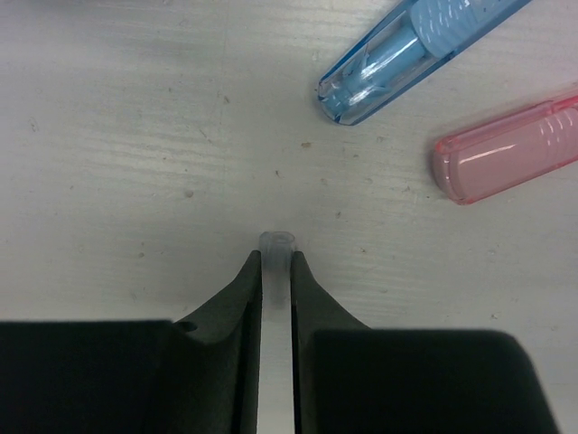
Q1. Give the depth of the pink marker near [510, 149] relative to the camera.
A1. 12.3 cm

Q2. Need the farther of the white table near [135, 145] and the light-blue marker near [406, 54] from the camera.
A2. the white table

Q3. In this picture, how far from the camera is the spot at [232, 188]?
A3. 14.0 cm

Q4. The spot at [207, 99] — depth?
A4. 12.7 cm

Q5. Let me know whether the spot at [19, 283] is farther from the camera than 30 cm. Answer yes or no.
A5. no

